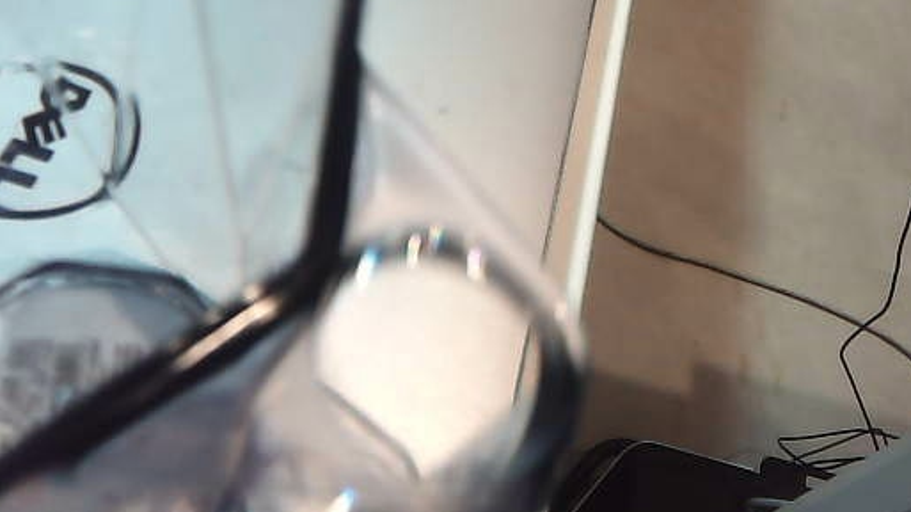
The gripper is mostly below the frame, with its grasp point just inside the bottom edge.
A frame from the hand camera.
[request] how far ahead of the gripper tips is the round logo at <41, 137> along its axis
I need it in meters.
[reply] 0.09 meters.
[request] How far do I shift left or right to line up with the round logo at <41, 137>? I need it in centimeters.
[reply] Left: 9 centimeters.
